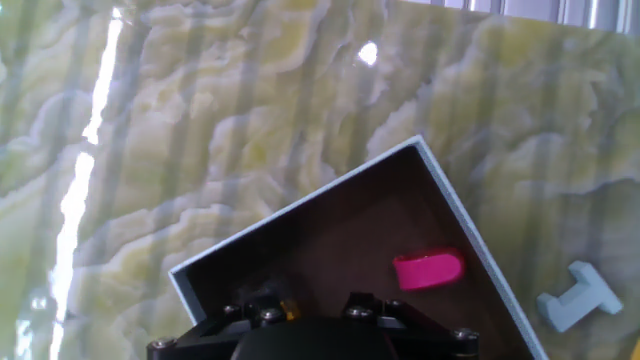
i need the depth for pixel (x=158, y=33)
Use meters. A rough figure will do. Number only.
0.31
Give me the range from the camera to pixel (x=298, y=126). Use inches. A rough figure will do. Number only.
12
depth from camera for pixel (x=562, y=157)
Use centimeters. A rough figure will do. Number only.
29
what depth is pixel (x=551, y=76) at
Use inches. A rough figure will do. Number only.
12
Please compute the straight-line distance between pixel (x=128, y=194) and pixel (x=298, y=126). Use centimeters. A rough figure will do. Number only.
12
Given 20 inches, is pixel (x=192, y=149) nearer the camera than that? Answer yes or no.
yes
